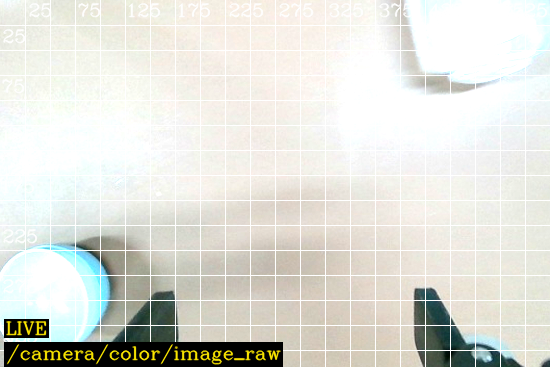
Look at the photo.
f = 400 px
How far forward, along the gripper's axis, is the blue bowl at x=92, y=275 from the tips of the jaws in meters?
0.322m

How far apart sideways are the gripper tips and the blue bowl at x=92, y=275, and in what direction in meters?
left by 0.273m

